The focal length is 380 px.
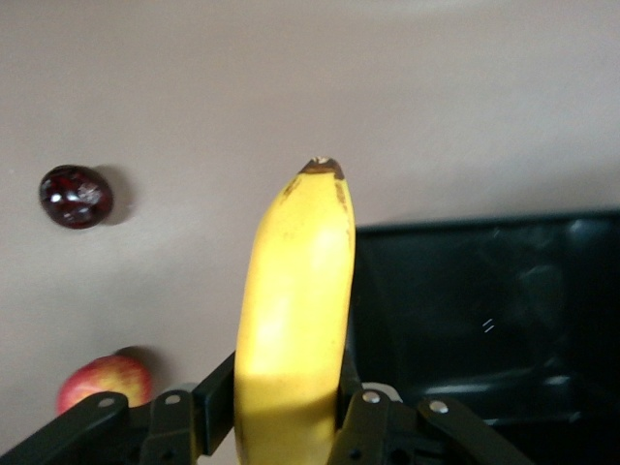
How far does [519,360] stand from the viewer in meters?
0.40

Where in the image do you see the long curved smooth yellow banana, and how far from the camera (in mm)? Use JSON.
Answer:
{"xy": [295, 320], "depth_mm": 120}

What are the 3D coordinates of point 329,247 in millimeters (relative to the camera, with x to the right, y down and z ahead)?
(5, 3, 121)

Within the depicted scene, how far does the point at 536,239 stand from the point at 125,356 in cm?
45.5

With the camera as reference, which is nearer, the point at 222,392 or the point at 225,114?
the point at 222,392

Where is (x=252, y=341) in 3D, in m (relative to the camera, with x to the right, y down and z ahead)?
(-0.020, 0.034, 0.122)

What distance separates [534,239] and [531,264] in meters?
0.03

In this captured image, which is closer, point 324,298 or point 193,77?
point 324,298

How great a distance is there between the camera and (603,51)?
0.38m

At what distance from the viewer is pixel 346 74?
0.38 m

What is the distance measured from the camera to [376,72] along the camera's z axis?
382 millimetres

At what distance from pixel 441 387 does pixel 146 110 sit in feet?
1.40

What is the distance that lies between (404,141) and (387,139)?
0.060 feet

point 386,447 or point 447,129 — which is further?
point 447,129

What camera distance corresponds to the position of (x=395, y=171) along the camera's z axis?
389mm

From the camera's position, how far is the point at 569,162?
391mm

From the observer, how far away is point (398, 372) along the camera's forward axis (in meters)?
0.40

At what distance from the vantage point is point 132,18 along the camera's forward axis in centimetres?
37.5
